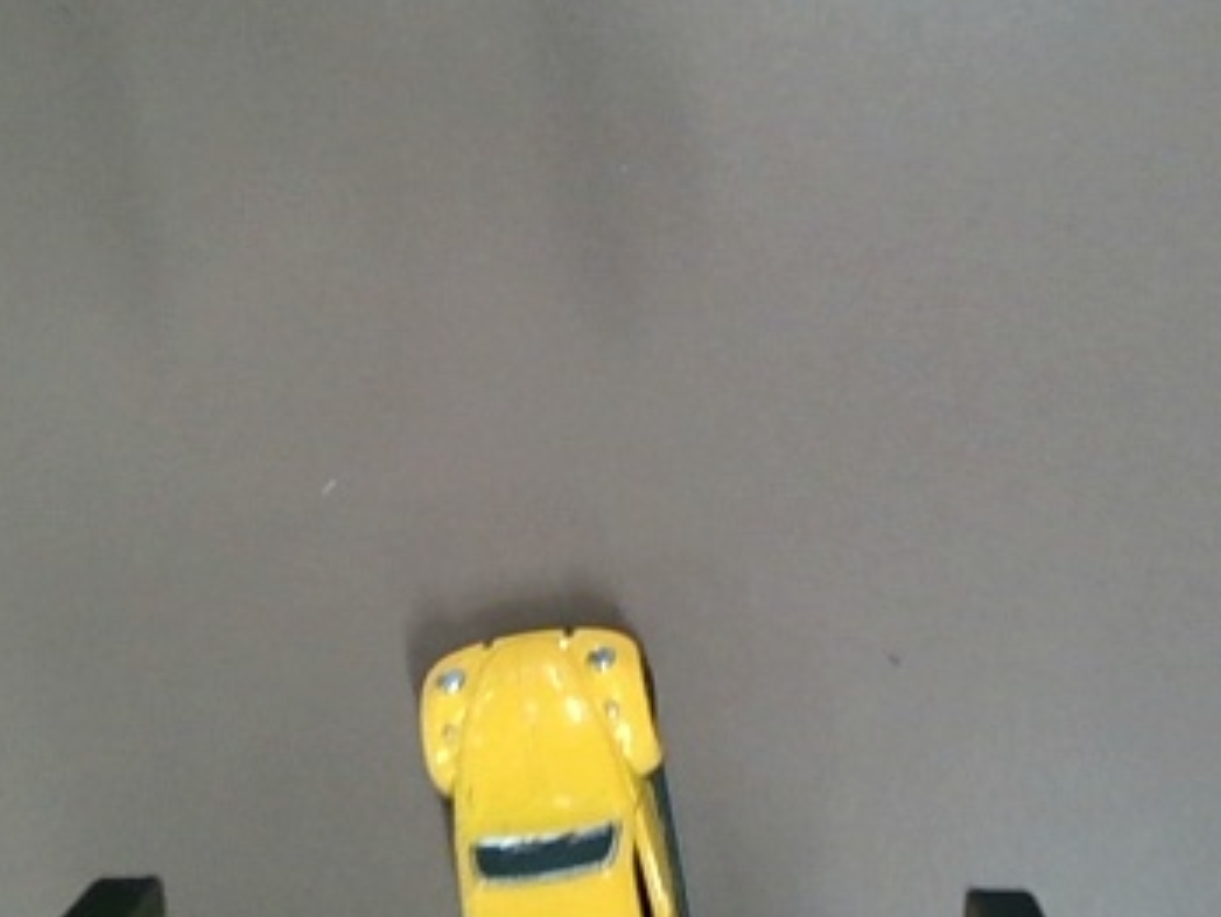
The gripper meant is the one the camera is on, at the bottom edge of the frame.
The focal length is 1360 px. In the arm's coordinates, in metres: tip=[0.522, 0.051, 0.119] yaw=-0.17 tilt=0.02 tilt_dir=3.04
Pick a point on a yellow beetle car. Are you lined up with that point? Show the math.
Yellow beetle car: pixel (544, 757)
Where the gripper would land: (619, 654)
Error right in the picture ~ -0.014 m
Error up in the picture ~ -0.018 m
Picture right, in the arm's axes = (cos(yaw), sin(yaw)) = (cos(-0.17), sin(-0.17)) = (0.986, -0.169)
Picture up, in the arm's axes = (-sin(yaw), cos(yaw)) = (0.169, 0.986)
Move = error right * picture right + error up * picture up = -0.014 * (0.986, -0.169) + (-0.018) * (0.169, 0.986) = (-0.017, -0.015) m
New position = tip + move = (0.522, 0.051) + (-0.017, -0.015) = (0.505, 0.036) m
Length of the move = sqrt((-0.017)**2 + (-0.015)**2) = 0.023 m
Lined up (within 0.02 m)? 0.023 >= 0.02, so no
